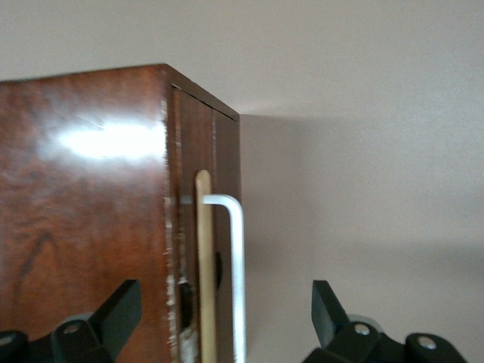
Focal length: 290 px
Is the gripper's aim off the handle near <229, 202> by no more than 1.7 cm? No
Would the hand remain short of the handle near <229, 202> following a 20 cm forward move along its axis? No
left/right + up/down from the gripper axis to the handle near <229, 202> Left by 0.2 cm and up by 4.1 cm
